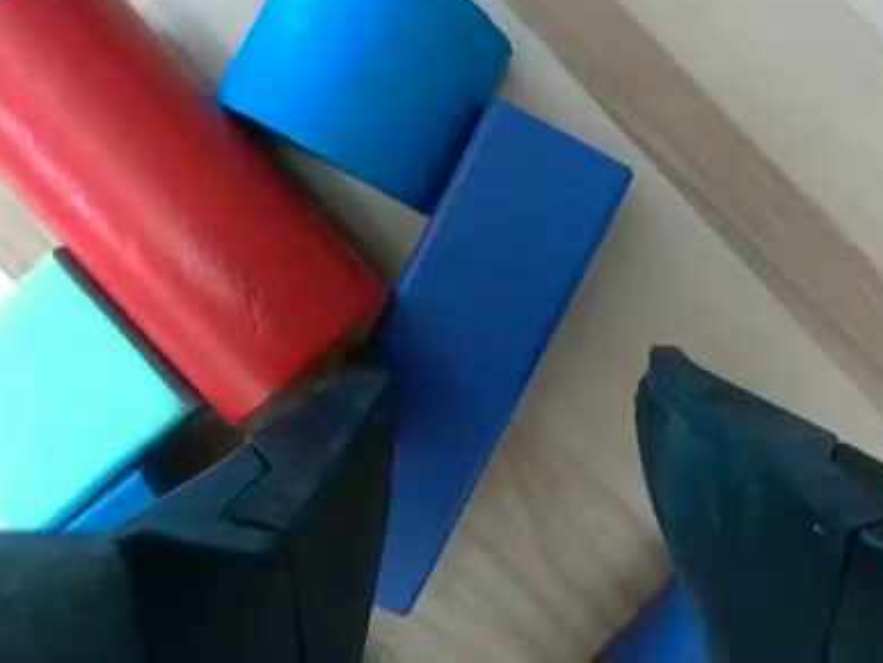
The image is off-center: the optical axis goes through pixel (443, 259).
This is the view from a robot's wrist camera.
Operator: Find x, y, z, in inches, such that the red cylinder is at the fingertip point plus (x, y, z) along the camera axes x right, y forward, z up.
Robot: [-1.8, -0.8, 0.9]
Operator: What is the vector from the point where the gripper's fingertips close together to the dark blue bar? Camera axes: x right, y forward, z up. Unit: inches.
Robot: [-0.1, -0.3, 0.4]
